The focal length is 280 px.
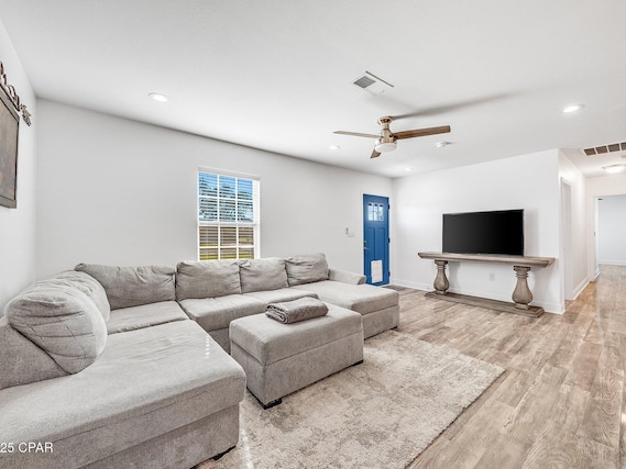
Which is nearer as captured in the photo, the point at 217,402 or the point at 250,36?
the point at 217,402

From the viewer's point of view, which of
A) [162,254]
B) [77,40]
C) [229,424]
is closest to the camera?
[229,424]

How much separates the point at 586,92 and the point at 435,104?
1307 mm

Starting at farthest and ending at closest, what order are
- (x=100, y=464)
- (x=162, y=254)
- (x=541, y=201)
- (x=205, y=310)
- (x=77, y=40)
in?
(x=541, y=201)
(x=162, y=254)
(x=205, y=310)
(x=77, y=40)
(x=100, y=464)

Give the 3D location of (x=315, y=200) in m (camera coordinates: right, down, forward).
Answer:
(0.06, -0.61, 4.95)

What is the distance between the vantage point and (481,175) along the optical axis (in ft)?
16.1

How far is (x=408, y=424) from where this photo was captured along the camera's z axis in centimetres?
178

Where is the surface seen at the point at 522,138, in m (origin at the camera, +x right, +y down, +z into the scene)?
(2.87, -1.31, 3.63)

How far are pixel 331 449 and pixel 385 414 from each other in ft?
1.59

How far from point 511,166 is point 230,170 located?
15.0ft

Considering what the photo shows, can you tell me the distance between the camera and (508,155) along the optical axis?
14.6ft

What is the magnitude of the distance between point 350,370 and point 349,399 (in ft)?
1.40

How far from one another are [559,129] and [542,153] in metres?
1.09

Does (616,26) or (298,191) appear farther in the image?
(298,191)

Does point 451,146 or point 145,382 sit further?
point 451,146

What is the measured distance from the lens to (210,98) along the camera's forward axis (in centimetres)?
269

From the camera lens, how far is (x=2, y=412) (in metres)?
1.24

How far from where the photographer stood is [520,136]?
355cm

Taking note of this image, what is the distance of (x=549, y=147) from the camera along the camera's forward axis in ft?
13.1

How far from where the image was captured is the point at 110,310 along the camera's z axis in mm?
2710

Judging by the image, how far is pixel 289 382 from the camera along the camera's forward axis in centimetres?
213

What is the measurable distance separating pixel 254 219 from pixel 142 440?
3.19 m

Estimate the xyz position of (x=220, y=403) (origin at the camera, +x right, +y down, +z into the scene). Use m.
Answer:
(-0.49, 0.92, 1.52)
